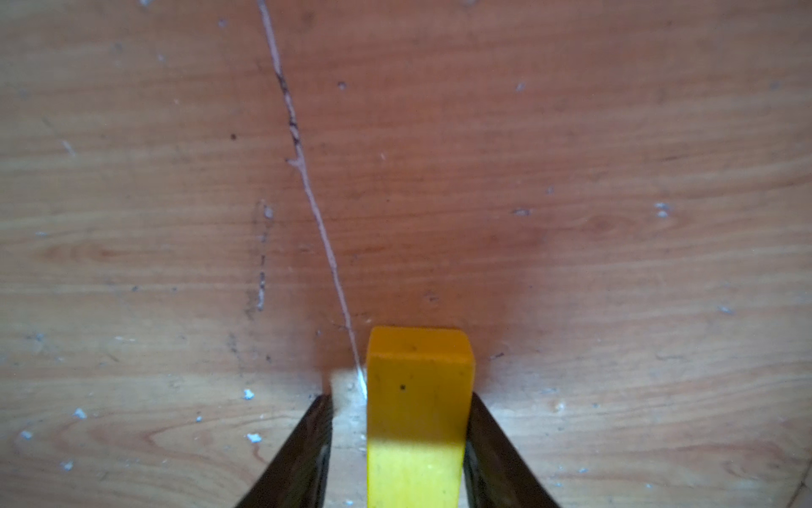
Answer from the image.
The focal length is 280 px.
To line the gripper up with the yellow block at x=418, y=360, it needs to move 0.5 cm to the right.
